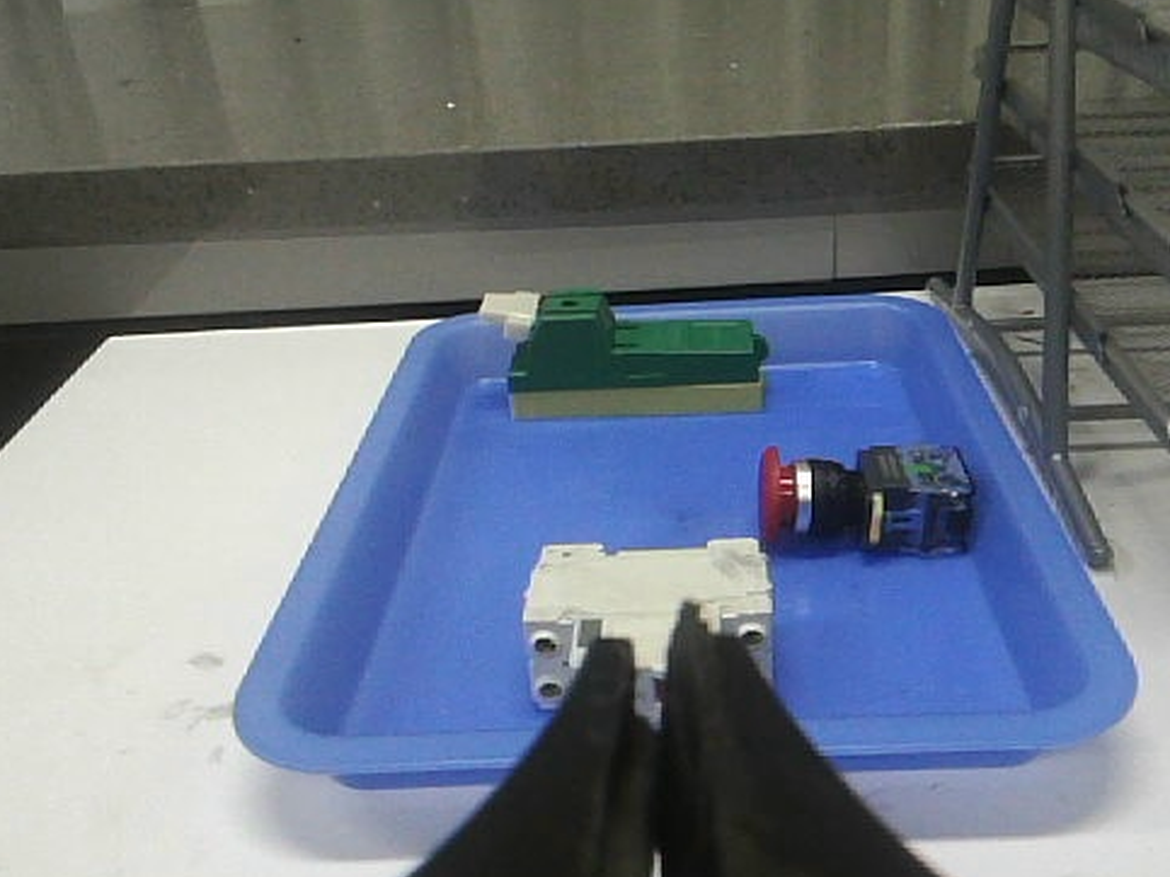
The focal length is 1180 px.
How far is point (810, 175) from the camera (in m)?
0.65
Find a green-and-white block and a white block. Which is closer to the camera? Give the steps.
Green-and-white block: at (626, 359), depth ≈ 54.1 cm
White block: at (647, 614), depth ≈ 36.0 cm
Compare the depths: 36.0 < 54.1
Answer: white block
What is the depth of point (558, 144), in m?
0.65
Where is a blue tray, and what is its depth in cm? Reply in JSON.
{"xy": [475, 694], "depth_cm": 38.4}
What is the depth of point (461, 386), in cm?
57.7
